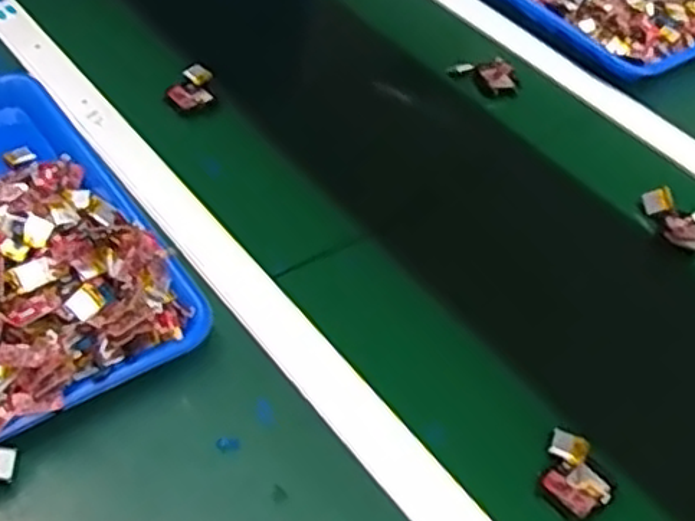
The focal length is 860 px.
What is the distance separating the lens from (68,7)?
1378mm

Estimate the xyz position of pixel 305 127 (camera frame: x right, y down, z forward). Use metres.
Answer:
(-0.073, -0.232, 1.496)

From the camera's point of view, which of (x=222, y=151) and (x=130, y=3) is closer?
(x=222, y=151)

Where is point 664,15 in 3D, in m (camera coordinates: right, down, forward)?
(0.321, -0.252, 0.908)

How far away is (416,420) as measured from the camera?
0.597m

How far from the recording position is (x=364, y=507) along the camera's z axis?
54.4 centimetres

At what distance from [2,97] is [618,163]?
53.3 centimetres

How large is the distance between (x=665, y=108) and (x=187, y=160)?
0.461 metres

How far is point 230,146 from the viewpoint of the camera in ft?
2.375

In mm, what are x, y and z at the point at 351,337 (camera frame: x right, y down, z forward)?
(2, 54, 624)

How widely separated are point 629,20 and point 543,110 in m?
0.165

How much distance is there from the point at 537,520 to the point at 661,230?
0.299 metres

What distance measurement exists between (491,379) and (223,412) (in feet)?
0.590

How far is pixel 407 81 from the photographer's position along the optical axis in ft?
4.559

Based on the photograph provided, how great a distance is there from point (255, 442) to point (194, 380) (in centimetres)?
6.0

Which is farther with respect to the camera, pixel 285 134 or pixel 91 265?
pixel 285 134

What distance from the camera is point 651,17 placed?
2.957ft

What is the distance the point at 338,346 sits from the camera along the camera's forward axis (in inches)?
24.73

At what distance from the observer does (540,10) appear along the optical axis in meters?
0.912

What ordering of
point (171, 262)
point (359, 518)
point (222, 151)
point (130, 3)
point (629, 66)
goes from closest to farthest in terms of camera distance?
1. point (359, 518)
2. point (171, 262)
3. point (222, 151)
4. point (629, 66)
5. point (130, 3)

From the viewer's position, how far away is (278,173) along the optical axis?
28.64 inches

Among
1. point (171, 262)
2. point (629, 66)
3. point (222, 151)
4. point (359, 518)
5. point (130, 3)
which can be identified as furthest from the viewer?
point (130, 3)

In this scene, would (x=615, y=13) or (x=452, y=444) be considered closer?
(x=452, y=444)
